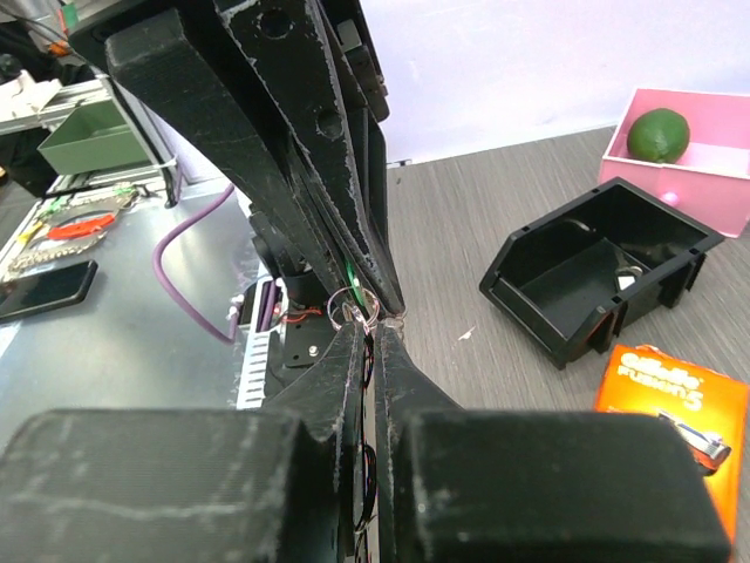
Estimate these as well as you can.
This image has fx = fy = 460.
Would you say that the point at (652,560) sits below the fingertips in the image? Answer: Yes.
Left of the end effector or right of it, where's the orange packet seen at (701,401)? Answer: Looks like right.
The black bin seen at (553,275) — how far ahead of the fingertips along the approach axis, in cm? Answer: Looks like 24.3 cm.
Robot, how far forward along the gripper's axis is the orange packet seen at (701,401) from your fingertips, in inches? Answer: Looks like 3.1 in.
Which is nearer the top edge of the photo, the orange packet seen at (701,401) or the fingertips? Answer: The fingertips are closer to the top edge than the orange packet seen at (701,401).
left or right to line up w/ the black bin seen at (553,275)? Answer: I'm going with right.
